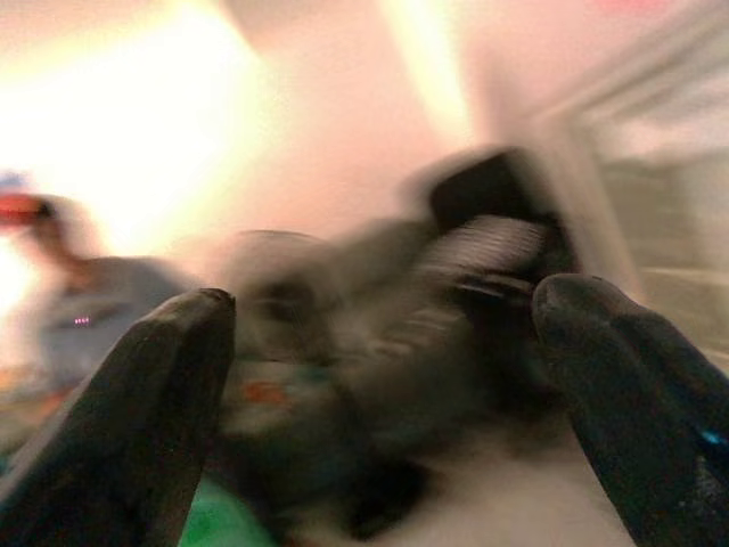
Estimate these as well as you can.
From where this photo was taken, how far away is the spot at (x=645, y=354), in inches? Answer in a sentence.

From where the picture was taken, the spot at (x=645, y=354) is about 2.7 in away.

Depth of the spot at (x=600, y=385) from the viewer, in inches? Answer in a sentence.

From the lens, the spot at (x=600, y=385) is about 3.0 in away.

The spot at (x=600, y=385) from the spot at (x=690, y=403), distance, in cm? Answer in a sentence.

The actual distance between the spot at (x=600, y=385) and the spot at (x=690, y=403) is close to 1.6 cm.

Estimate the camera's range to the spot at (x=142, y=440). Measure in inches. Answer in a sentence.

The camera is separated from the spot at (x=142, y=440) by 2.4 in.

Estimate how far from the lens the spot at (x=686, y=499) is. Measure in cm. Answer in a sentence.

Measured from the camera, the spot at (x=686, y=499) is 6.2 cm away.

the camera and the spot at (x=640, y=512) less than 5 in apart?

yes

